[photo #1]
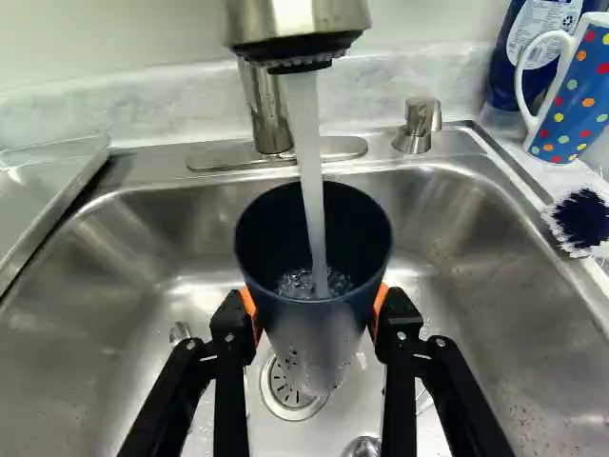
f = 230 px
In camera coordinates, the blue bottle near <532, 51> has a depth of 259 millimetres.
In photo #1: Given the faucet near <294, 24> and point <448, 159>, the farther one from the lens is point <448, 159>.
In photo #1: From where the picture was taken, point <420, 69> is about 327 millimetres away.
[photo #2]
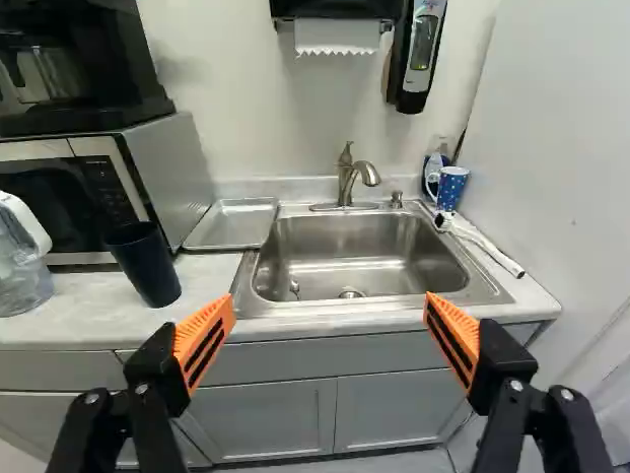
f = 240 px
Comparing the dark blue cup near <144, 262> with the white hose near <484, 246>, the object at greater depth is the white hose.
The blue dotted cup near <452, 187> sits 809 millimetres from the camera.
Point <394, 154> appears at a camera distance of 927 millimetres.
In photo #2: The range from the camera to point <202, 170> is 837 millimetres.
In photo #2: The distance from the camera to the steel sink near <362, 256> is 942 millimetres.
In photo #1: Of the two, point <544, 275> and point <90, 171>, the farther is point <90, 171>.
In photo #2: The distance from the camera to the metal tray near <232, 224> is 822 millimetres.
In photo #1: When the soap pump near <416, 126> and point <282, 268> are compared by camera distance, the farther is the soap pump near <416, 126>.
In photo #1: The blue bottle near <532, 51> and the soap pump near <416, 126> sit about 153 millimetres from each other.
